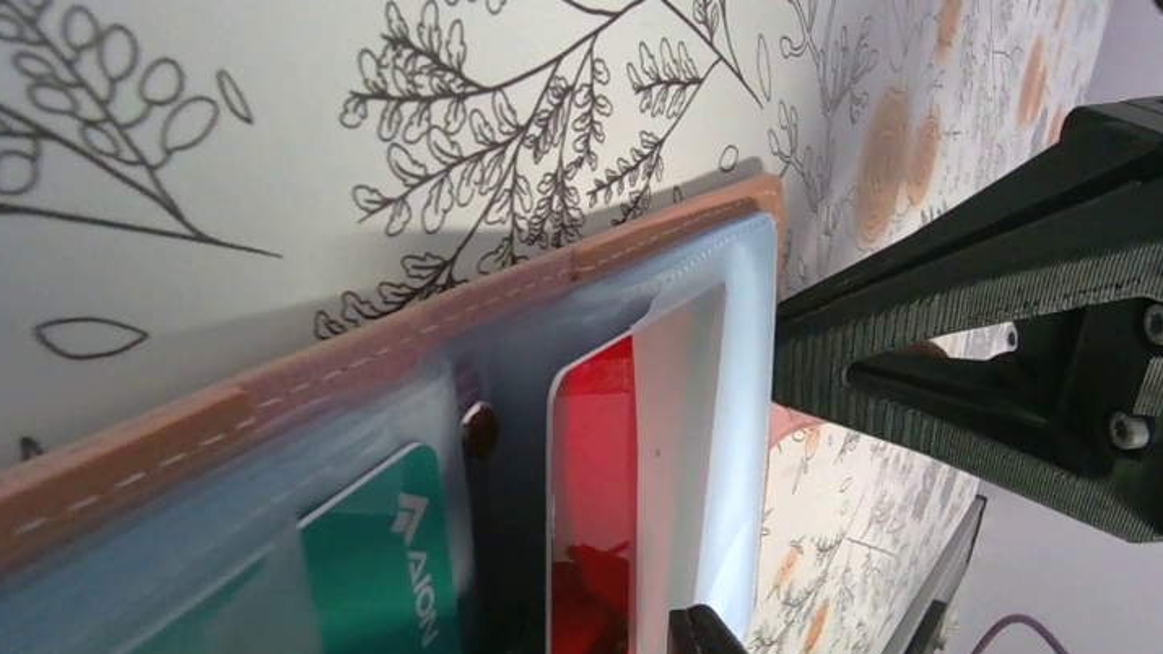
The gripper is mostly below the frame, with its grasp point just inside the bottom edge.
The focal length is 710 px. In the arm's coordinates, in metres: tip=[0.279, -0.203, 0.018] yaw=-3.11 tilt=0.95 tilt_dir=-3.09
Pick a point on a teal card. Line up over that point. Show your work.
Teal card: pixel (378, 552)
Where the gripper would land: (605, 639)
Gap right in the picture ≈ -0.027 m
Gap up in the picture ≈ 0.028 m
Picture right, in the arm's axes = (cos(yaw), sin(yaw)) = (cos(-3.11), sin(-3.11)) = (-1.000, -0.032)
Picture up, in the arm's axes = (-sin(yaw), cos(yaw)) = (0.032, -1.000)
Move = gap right × picture right + gap up × picture up = -0.027 × (-1.000, -0.032) + 0.028 × (0.032, -1.000) = (0.028, -0.027) m
Target = tip + move = (0.279, -0.203) + (0.028, -0.027) = (0.307, -0.230) m
Length of the move = √(0.028² + (-0.027)²) = 0.039 m
Lined up before moving (within 0.02 m)? 0.039 ≥ 0.02, so no
